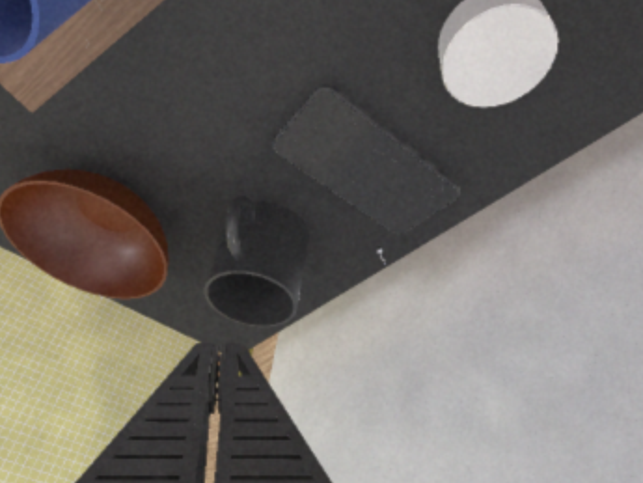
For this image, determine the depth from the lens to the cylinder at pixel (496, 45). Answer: 255 millimetres
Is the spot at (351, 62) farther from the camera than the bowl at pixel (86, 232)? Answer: no
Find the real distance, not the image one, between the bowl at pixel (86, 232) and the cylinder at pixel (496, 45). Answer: 408 millimetres
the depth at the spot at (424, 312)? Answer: 482 millimetres
